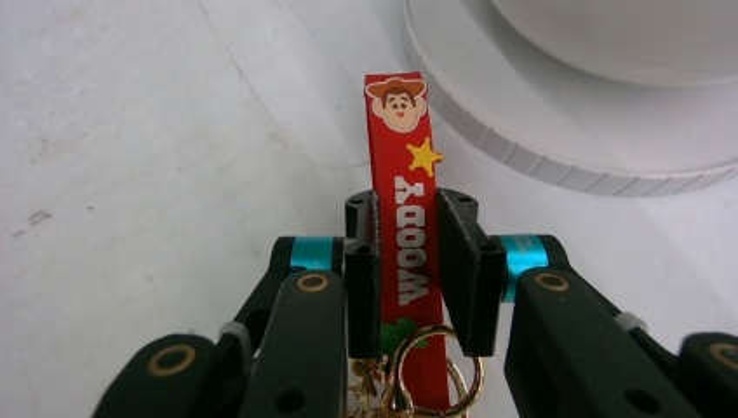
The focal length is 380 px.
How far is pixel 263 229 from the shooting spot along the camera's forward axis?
141 millimetres

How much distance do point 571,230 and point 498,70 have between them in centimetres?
6.5

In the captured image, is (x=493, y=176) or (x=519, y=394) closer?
(x=519, y=394)

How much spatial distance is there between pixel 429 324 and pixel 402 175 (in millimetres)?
40

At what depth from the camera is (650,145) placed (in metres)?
0.128

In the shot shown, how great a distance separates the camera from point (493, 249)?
0.251 ft

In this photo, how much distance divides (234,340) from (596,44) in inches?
4.53

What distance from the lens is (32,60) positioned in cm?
17.6

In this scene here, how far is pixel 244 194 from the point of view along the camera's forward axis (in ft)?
0.480

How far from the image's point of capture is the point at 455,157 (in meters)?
0.146

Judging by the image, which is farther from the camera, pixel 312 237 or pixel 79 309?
pixel 79 309

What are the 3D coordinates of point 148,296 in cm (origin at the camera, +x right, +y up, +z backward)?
(-7.9, -3.2, -13.5)

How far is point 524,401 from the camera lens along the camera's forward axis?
6.9 centimetres

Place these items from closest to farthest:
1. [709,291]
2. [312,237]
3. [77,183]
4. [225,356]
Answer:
[225,356] < [312,237] < [709,291] < [77,183]

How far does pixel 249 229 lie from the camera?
14.2 centimetres

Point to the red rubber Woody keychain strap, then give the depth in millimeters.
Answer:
(401, 201), 104 millimeters

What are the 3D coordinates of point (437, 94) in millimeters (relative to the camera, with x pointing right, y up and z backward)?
(27, 44, -146)

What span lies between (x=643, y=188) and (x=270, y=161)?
13.7cm
